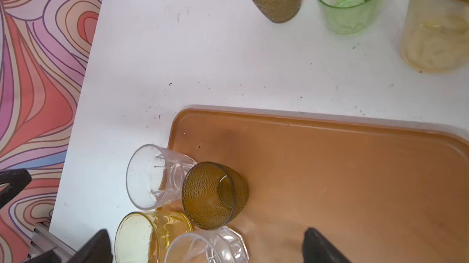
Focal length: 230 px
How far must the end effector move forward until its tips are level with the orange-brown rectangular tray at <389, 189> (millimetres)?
Around 120 millimetres forward.
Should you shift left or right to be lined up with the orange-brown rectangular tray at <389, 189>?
That's right.
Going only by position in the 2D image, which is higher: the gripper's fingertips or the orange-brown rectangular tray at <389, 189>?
In the 2D image, the orange-brown rectangular tray at <389, 189> appears higher than the gripper's fingertips.
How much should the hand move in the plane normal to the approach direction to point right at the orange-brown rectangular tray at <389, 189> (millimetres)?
Go 206 millimetres right and 94 millimetres down.
